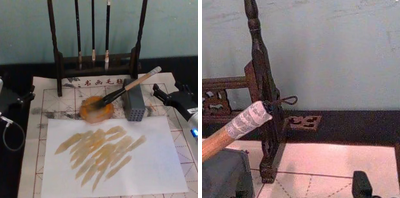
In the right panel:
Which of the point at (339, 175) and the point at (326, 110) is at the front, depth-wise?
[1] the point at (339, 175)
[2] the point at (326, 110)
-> [1]
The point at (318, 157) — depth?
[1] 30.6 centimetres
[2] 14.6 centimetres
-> [1]
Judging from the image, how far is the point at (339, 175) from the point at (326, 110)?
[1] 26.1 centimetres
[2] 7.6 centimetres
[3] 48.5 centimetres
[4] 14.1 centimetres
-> [4]
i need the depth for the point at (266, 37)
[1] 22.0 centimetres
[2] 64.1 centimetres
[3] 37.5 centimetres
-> [3]
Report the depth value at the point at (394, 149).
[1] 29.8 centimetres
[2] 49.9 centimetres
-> [1]
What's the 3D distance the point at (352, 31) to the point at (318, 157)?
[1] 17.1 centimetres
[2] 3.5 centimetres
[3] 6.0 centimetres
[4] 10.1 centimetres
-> [1]
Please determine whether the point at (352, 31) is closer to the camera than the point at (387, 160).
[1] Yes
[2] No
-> [2]
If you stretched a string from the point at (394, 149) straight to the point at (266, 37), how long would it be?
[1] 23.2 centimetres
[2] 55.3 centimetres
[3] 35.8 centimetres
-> [1]
